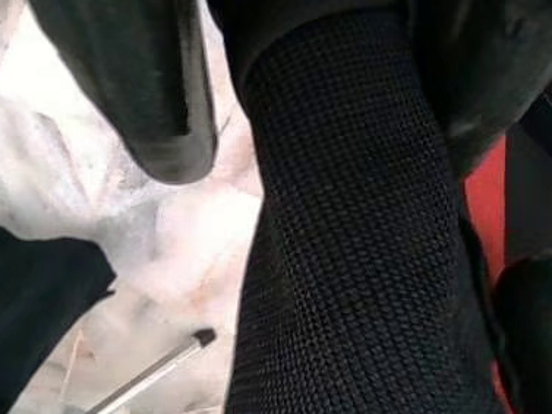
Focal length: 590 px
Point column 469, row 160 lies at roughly 9 cm from the camera.
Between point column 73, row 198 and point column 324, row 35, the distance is 97 cm.
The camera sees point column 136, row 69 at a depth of 8 cm.
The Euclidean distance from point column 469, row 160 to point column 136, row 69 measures 5 cm.
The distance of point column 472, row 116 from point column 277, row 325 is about 4 cm.
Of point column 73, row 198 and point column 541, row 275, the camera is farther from point column 73, row 198.
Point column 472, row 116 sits 8 cm from the camera.
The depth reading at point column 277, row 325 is 8 cm.
